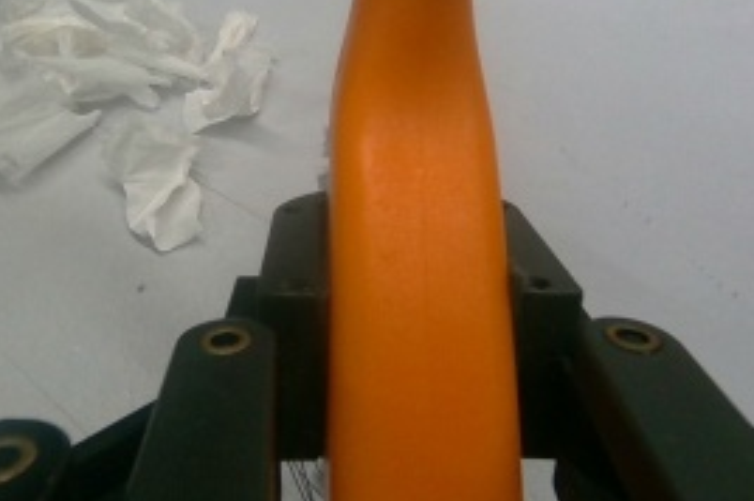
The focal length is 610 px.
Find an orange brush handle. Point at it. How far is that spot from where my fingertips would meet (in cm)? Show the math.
Where the fingertips would meet: at (385, 243), depth ≈ 11.2 cm
Orange brush handle: at (423, 364), depth ≈ 7.3 cm
Ahead = object depth - fingertip depth = 7.3 - 11.2 = -3.9 cm
Right of the fingertips ≈ 0.2 cm
Down from the fingertips ≈ 1.2 cm
Straight-line distance = sqrt(ahead^2 + right^2 + down^2) = sqrt((-3.9)^2 + 0.2^2 + 1.2^2) = 4.1 cm
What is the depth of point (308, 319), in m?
0.078
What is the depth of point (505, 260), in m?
0.081
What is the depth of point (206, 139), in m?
0.262
